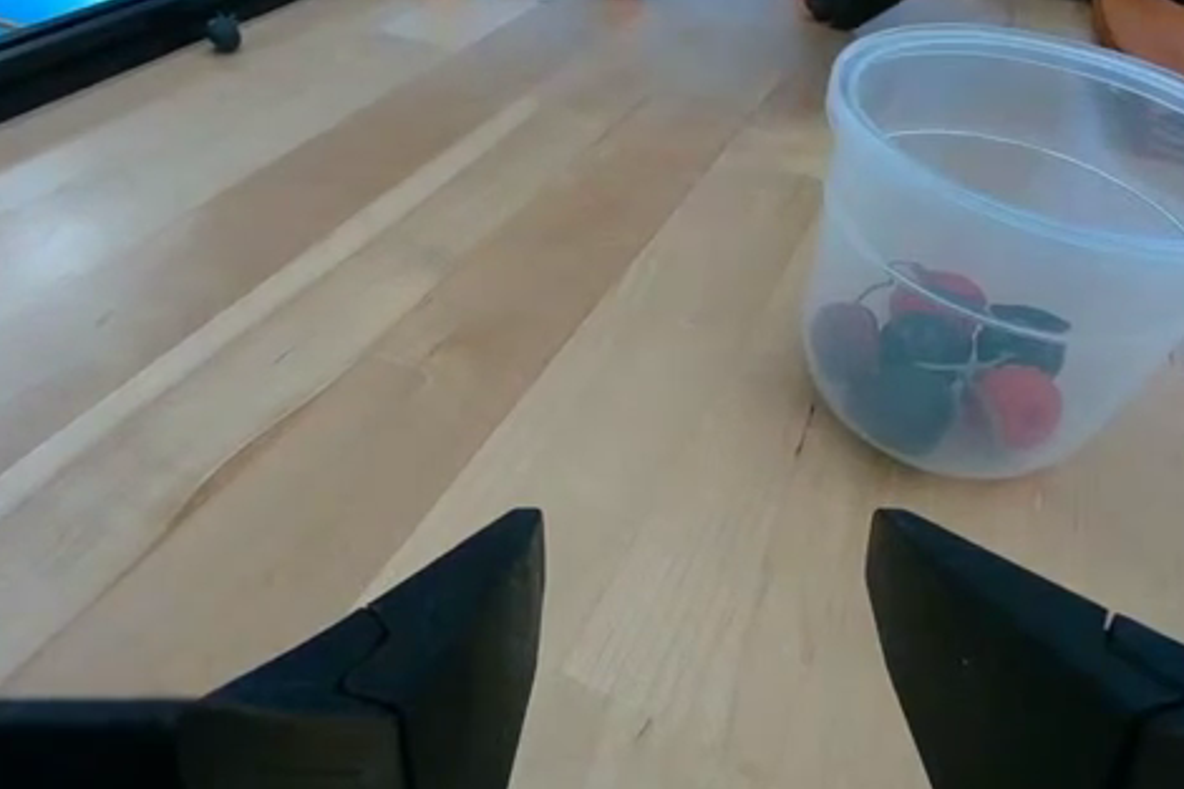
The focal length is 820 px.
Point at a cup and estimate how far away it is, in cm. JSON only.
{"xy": [1061, 248], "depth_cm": 16.4}
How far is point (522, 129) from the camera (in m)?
0.35
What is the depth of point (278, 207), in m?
0.29
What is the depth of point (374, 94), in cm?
36.7
